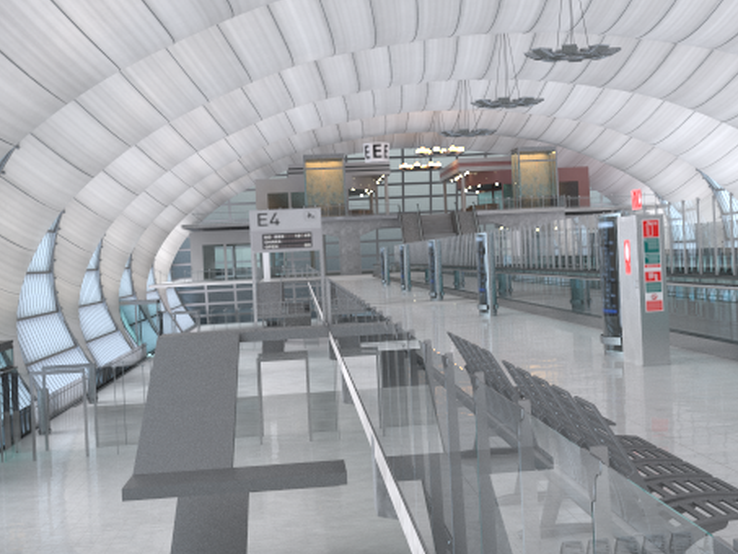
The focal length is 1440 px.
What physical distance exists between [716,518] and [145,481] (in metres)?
20.3

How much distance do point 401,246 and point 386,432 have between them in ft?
157

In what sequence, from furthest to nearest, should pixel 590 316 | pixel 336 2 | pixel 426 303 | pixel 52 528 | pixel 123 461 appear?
pixel 336 2 → pixel 123 461 → pixel 426 303 → pixel 52 528 → pixel 590 316

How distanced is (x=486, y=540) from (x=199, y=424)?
22.9 meters

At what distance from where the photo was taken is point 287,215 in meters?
32.5

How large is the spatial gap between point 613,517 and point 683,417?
31.1 ft

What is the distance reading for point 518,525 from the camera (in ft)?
12.8

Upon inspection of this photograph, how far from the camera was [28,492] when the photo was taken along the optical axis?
4416cm

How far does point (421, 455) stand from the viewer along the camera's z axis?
7207 mm

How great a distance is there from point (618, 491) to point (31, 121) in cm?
4710

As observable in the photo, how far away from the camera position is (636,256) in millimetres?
17093

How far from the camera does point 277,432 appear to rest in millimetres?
55342

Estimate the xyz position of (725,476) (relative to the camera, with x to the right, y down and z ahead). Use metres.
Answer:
(2.21, 1.24, 8.80)

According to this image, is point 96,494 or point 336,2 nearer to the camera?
point 96,494

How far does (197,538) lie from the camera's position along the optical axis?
95.3 feet

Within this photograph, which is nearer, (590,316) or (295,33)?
(590,316)

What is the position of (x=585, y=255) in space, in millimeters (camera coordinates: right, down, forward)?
(5190, -522, 34356)

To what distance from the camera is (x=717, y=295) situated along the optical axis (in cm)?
1813

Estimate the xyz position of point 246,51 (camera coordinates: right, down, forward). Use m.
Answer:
(-5.23, -9.79, 63.54)

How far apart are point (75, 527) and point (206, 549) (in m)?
10.1

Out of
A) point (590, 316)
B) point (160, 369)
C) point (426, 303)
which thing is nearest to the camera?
point (590, 316)

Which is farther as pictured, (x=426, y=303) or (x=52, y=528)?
(x=426, y=303)

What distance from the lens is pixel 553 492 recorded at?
130 inches
